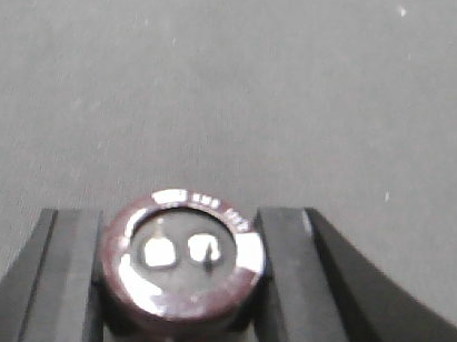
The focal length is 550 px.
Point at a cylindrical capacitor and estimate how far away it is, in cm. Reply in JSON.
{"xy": [182, 257], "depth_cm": 9.6}
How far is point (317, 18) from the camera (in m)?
0.57
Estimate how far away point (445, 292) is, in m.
0.37
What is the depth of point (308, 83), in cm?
50.2
